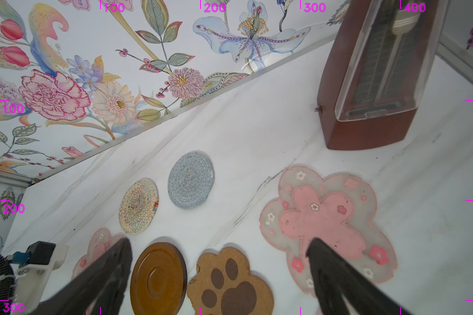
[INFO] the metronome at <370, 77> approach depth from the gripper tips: 13cm
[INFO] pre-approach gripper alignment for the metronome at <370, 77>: 16cm right; 6cm up
